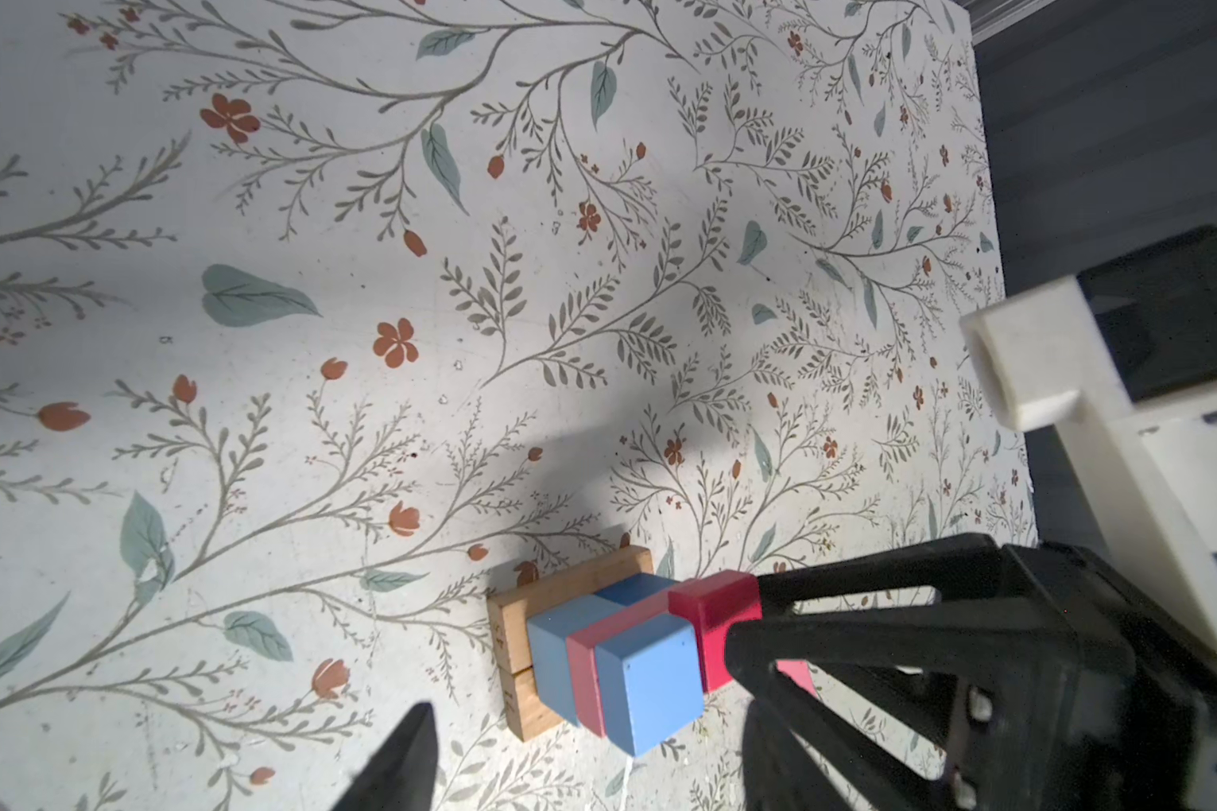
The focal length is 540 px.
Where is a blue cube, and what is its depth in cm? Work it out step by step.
Position in the image: (648, 659)
Edge pixels: (601, 692), (700, 679)
Apparent size = √((700 − 601)² + (692 − 679)²) = 100 px
Actual size ≈ 3.2 cm
Distance = focal length × actual size / apparent size = 540 × 3.2 / 100 = 17.3 cm
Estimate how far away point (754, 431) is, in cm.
31.0
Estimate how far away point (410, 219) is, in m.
0.204
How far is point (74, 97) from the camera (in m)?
0.151
